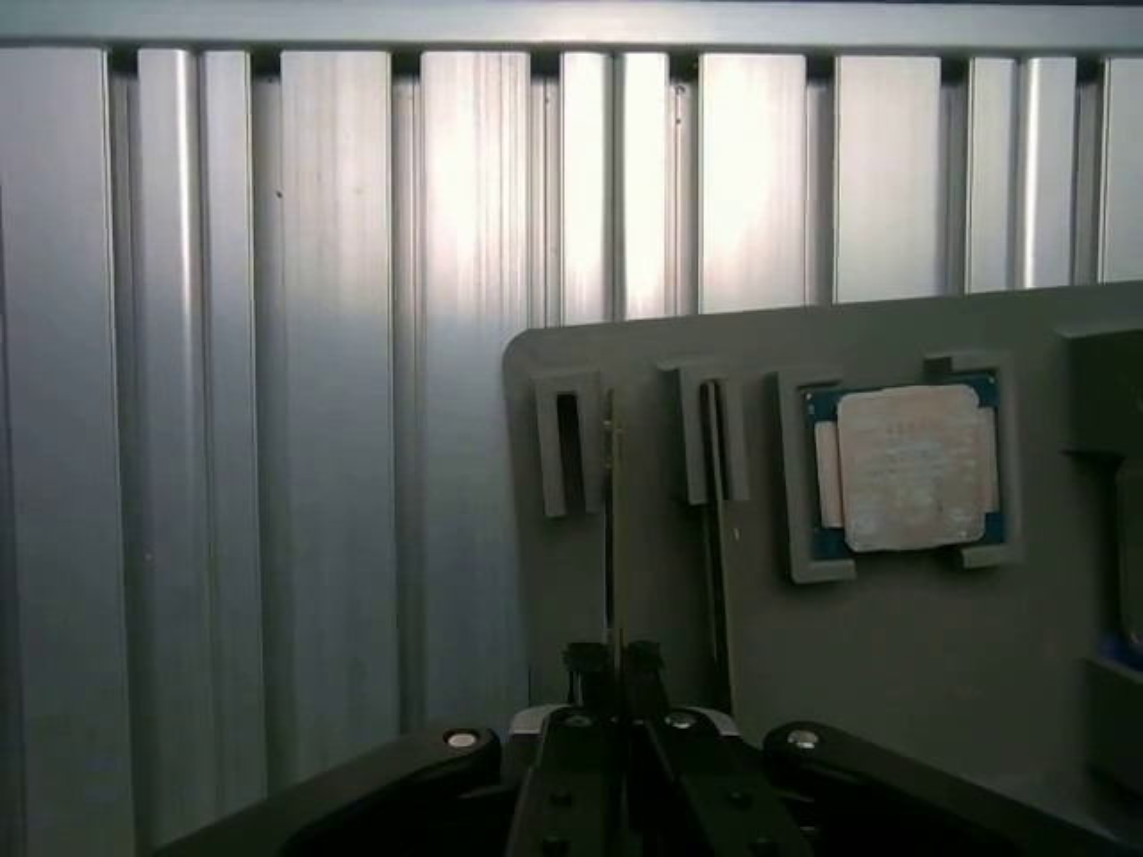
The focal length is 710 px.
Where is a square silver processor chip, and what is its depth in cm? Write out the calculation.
Position in the image: (915, 495)
Edge pixels: (906, 388), (917, 549)
Size in pixels = √((917 − 906)² + (549 − 388)²) = 161 px
Physical size ≈ 4.3 cm
Depth = focal length × physical size / size in pixels = 710 × 4.3 / 161 = 19.0 cm
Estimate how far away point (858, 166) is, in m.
0.202
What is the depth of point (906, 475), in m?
0.185
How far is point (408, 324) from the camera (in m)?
0.203
